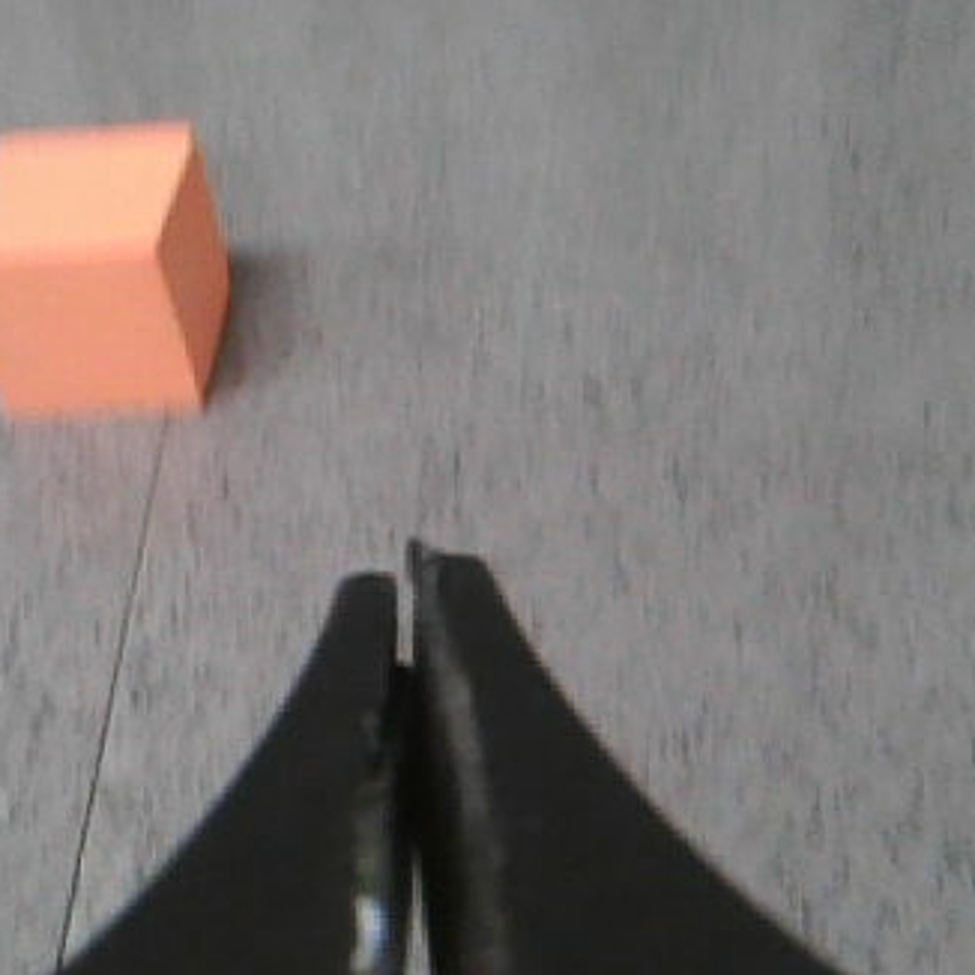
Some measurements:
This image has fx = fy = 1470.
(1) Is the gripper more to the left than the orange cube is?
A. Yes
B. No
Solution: B
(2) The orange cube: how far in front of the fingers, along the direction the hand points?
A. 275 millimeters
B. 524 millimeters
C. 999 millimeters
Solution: A
